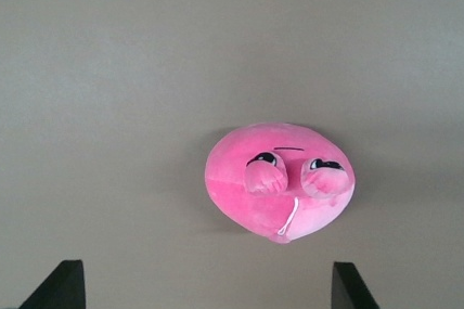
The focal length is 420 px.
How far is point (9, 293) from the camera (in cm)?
63.6
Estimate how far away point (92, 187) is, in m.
0.624
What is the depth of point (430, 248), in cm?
63.1
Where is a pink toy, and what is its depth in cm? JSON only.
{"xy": [278, 178], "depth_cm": 42.4}
